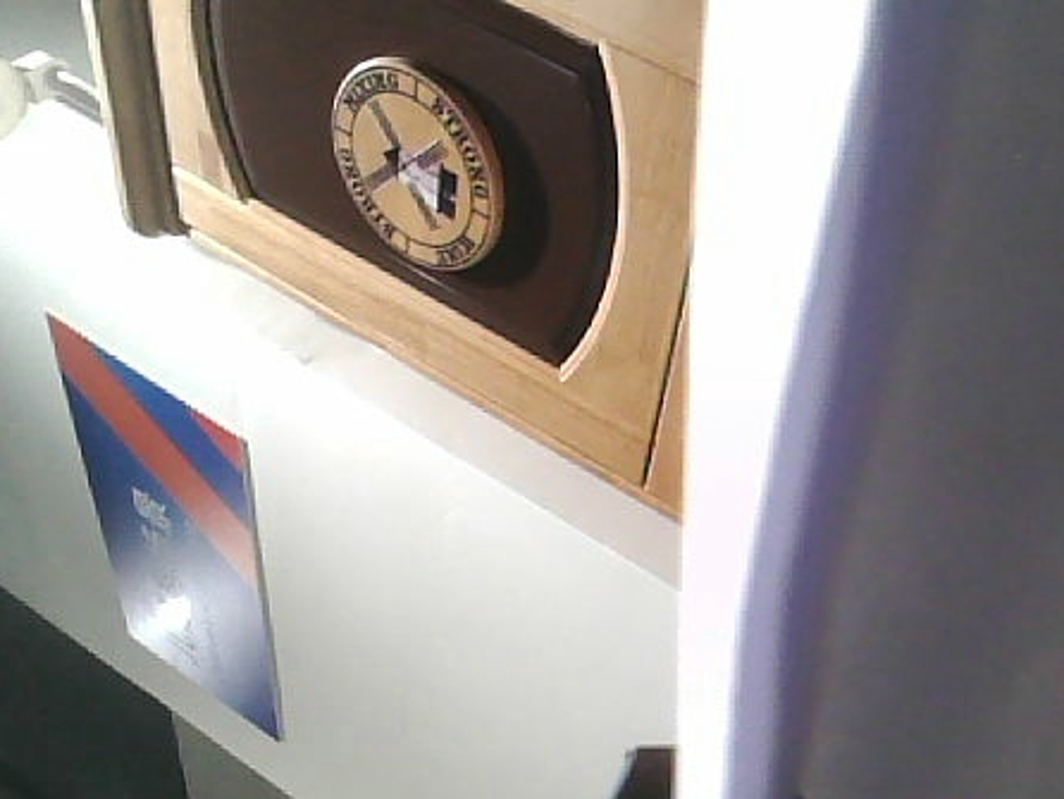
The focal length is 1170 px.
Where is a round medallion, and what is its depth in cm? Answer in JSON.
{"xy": [418, 160], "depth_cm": 87.5}
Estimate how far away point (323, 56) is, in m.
0.878
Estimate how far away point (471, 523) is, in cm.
111.4
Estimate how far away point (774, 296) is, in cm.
14.1
